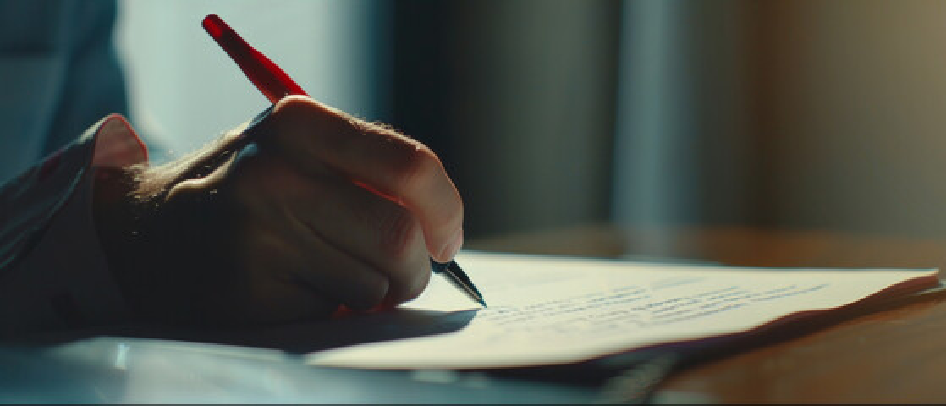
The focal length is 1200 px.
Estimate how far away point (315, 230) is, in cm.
38.6
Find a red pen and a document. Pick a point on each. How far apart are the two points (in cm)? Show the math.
Red pen: at (286, 88), depth ~ 43.5 cm
Document: at (601, 308), depth ~ 39.6 cm
Difference across the image ~ 13.3 cm
Depth difference = 43.5 - 39.6 = 3.9 cm
Straight-line distance = sqrt(difference across the image**2 + depth difference**2) = sqrt(13.3**2 + 3.9**2) = 13.9 cm
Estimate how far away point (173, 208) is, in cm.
39.8
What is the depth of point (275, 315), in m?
0.381
